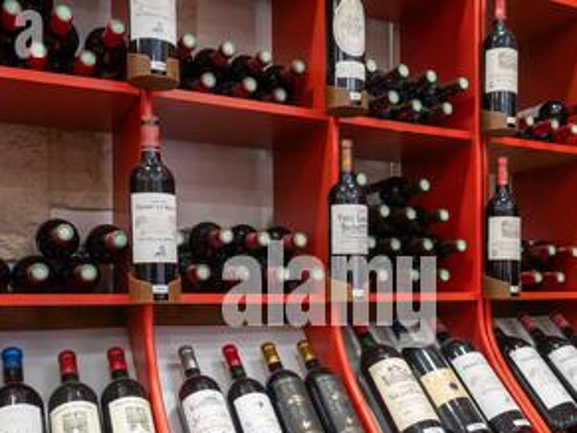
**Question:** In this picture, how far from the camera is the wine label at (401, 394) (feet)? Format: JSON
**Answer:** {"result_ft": 5.7}

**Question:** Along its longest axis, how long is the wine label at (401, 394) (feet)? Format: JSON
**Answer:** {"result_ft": 0.4}

